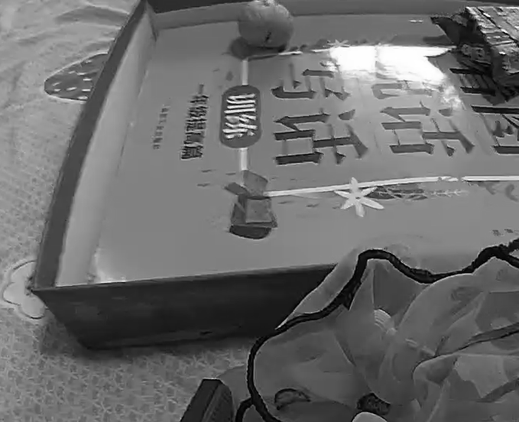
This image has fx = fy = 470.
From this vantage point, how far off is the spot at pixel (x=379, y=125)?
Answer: It's 0.215 m away.
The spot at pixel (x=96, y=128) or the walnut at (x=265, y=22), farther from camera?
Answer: My answer is the walnut at (x=265, y=22).
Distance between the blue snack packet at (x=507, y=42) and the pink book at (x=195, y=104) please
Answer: Roughly 0.171 m in a straight line.
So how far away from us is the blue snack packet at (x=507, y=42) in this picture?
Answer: Estimated at 0.224 m.
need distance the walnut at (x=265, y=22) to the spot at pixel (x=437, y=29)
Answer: The distance is about 0.114 m.
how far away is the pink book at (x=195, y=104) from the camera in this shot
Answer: Somewhere near 0.240 m.
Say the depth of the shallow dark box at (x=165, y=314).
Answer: About 0.144 m.
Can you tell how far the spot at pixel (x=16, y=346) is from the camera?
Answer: Approximately 0.157 m.
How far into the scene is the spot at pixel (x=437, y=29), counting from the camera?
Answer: I'd say 0.277 m.
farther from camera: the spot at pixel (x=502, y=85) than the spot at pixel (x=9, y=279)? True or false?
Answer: True.
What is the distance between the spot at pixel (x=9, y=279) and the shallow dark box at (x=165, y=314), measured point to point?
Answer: Straight line: 0.085 m.
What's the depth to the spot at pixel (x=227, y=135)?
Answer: About 0.221 m.
